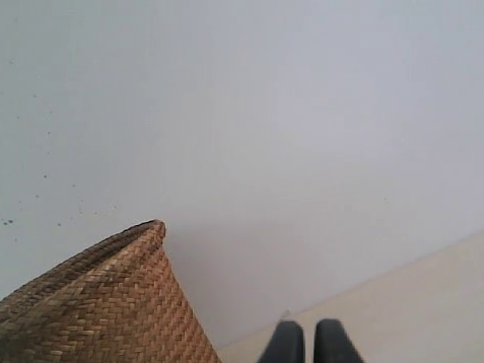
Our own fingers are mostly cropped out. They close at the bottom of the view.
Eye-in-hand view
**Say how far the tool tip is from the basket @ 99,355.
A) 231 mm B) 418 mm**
B)

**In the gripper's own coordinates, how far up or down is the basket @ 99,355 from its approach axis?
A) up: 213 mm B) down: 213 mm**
B)

